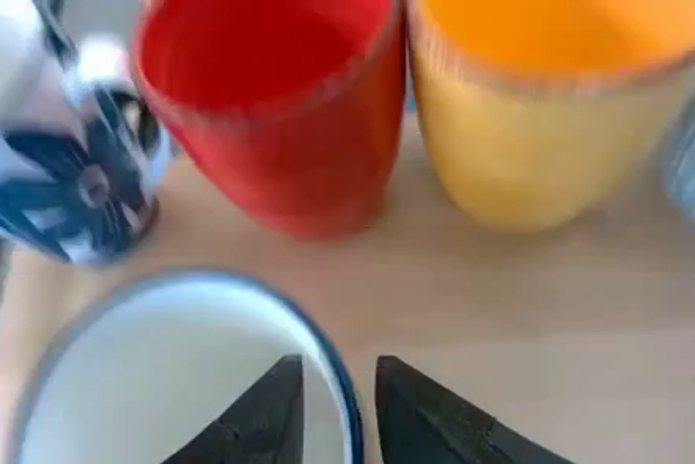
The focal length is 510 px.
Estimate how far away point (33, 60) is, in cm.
17.5
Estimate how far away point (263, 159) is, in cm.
15.8
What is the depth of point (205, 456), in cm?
6.3
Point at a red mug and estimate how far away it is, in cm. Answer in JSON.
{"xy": [269, 77], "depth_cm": 21.3}
